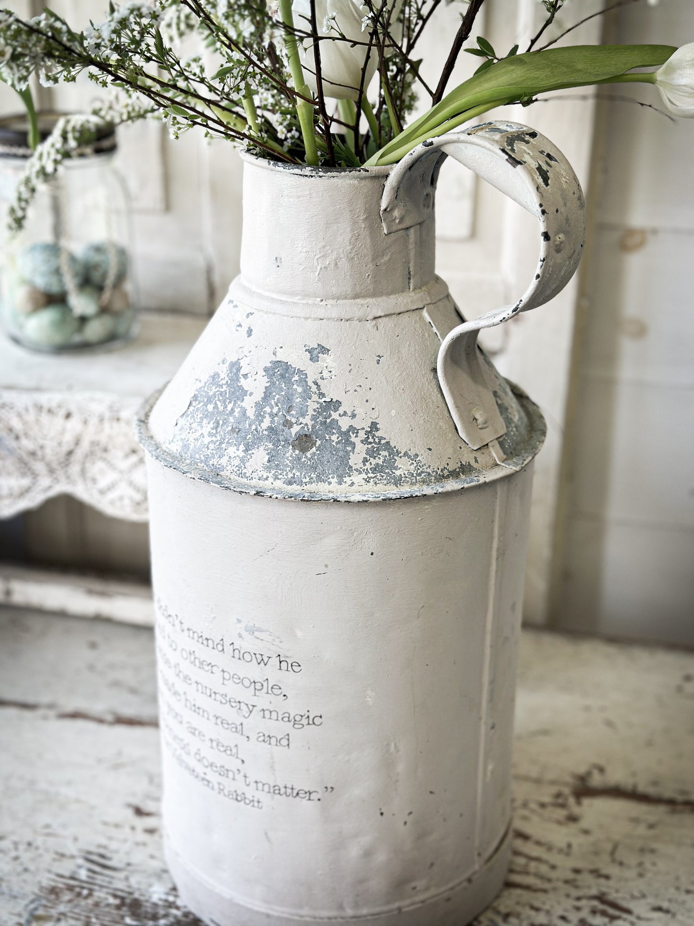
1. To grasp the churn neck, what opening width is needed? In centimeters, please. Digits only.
9.6
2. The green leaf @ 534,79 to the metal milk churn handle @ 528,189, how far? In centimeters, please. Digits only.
4.9
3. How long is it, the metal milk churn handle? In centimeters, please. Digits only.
14.9
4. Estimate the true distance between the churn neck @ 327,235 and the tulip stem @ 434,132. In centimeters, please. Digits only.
7.1
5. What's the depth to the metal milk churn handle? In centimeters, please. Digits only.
67.3
